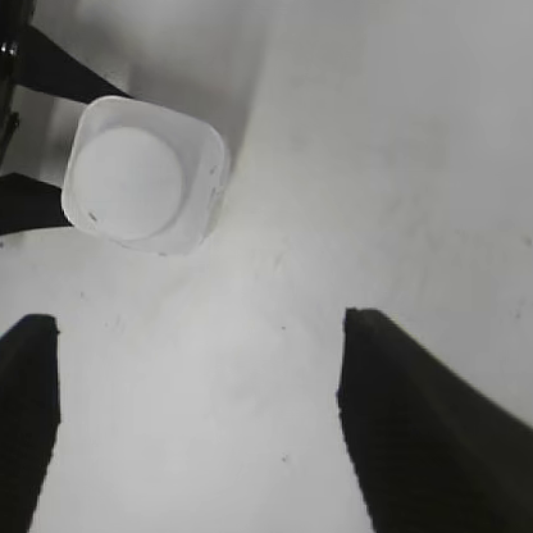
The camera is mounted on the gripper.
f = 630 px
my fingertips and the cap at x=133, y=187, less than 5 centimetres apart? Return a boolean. false
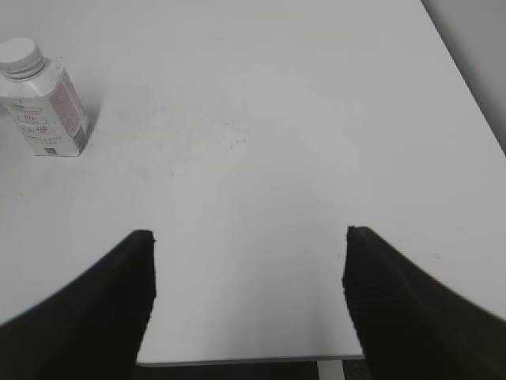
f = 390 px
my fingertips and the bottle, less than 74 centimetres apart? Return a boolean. true
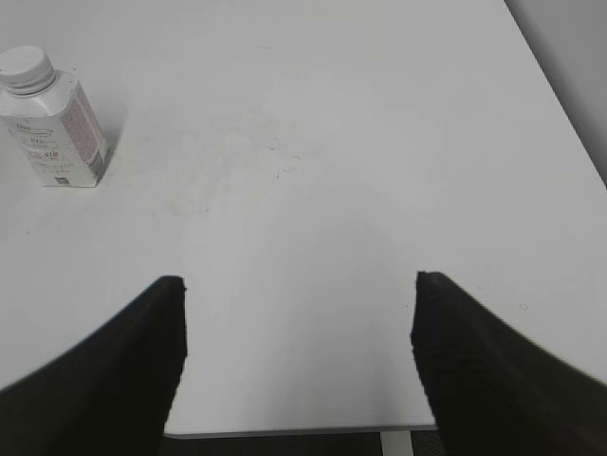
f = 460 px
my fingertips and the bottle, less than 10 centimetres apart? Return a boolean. false
